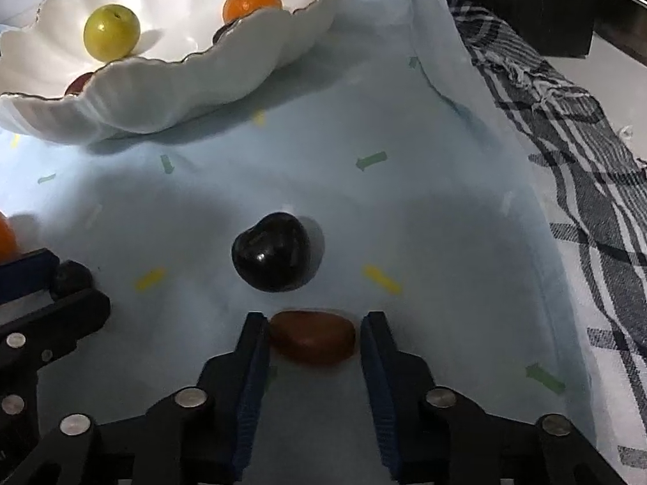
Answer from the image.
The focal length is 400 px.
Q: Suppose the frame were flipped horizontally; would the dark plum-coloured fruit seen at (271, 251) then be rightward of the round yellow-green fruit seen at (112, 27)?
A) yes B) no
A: B)
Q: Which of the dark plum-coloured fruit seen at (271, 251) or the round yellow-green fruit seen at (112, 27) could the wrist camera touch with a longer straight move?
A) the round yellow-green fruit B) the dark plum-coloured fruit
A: A)
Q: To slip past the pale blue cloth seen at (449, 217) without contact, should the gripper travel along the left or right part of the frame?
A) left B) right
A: A)
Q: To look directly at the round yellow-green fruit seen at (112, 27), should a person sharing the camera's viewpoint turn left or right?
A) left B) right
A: A)
